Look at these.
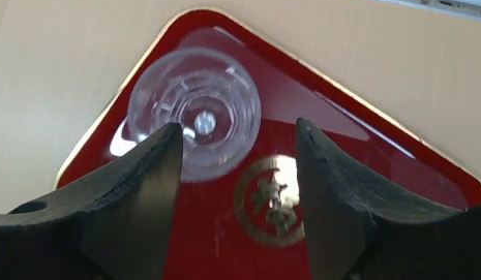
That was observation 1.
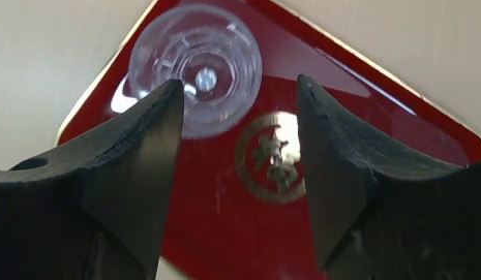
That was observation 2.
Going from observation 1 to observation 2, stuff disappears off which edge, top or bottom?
top
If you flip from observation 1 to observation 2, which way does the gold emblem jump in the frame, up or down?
up
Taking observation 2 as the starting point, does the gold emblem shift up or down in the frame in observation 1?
down
